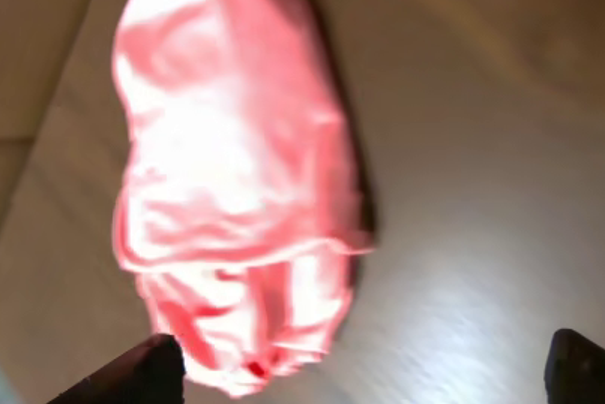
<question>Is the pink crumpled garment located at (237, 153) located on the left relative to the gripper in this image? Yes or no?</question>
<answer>Yes</answer>
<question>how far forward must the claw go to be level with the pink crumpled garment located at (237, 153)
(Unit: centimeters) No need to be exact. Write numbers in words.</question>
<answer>Fourteen centimetres</answer>
